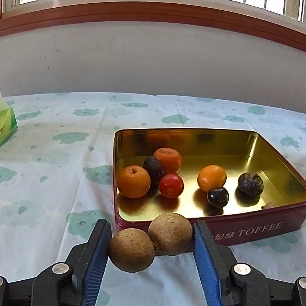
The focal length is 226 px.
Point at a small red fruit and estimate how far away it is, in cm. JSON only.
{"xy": [171, 185], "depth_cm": 26.8}
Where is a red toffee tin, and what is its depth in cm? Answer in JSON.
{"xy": [259, 230], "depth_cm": 21.6}
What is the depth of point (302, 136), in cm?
48.5
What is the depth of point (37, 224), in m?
0.231
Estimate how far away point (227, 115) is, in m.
0.540
